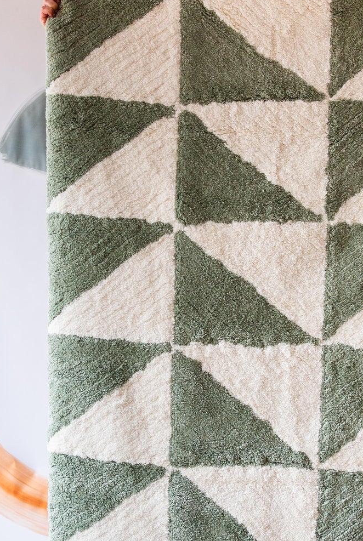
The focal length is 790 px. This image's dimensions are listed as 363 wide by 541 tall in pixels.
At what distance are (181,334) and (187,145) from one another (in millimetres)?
343

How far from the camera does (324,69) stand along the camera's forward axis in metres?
1.42

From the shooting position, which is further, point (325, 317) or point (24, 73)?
point (24, 73)

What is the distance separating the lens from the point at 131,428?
56.0 inches

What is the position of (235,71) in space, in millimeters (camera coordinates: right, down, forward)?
(98, -362, 1444)

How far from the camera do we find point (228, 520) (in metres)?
1.40

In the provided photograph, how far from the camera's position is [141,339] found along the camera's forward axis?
1427 mm

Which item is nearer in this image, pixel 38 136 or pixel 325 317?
pixel 325 317

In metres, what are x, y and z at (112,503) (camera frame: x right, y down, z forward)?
(-0.12, 0.42, 1.42)

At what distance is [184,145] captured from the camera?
4.72ft

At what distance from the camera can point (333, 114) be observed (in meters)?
1.41

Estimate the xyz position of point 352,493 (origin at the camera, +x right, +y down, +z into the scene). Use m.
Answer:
(0.30, 0.39, 1.37)

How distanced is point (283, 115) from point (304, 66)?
0.10 meters

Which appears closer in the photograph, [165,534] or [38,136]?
[165,534]

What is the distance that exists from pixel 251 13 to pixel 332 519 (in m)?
0.92

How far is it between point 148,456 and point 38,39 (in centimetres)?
114

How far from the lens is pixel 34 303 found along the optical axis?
2.00 metres

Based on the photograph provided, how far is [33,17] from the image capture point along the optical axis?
6.60 ft

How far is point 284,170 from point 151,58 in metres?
0.32

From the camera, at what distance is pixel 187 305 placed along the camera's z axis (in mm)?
1422

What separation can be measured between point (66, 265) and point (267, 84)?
1.61 ft
